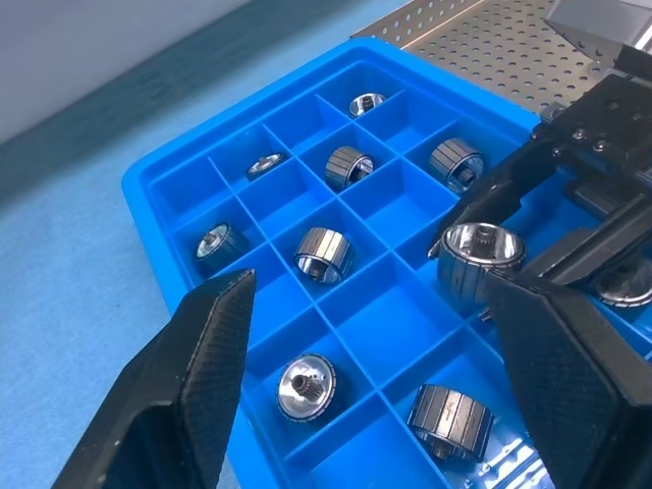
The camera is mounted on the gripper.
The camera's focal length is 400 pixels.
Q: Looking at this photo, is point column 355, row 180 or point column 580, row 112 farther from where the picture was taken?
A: point column 355, row 180
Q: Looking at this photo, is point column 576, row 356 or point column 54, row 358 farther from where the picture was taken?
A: point column 54, row 358
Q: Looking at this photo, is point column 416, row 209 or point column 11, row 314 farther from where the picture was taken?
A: point column 11, row 314
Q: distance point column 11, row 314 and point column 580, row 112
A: about 0.428 m
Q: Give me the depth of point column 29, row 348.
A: about 0.304 m
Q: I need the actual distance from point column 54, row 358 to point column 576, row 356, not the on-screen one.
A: about 0.338 m
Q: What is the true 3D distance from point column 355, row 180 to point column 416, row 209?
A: about 0.047 m
